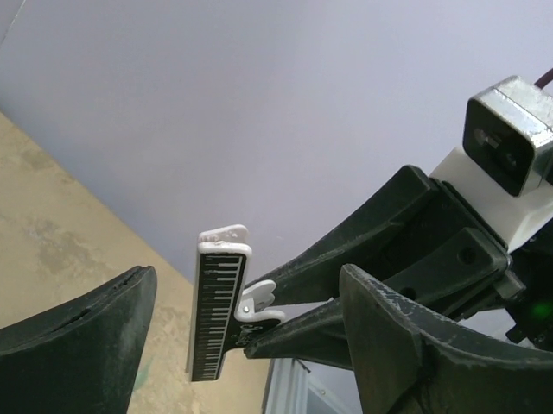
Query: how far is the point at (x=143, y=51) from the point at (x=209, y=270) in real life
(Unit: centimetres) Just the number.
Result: 57.0
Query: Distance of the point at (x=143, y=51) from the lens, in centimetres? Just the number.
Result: 59.7
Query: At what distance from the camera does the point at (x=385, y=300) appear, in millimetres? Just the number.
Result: 101
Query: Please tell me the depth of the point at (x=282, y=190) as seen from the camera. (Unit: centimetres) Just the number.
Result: 65.1
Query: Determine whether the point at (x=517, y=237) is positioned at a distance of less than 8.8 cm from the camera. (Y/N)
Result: N.
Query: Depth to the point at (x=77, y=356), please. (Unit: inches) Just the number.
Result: 3.3
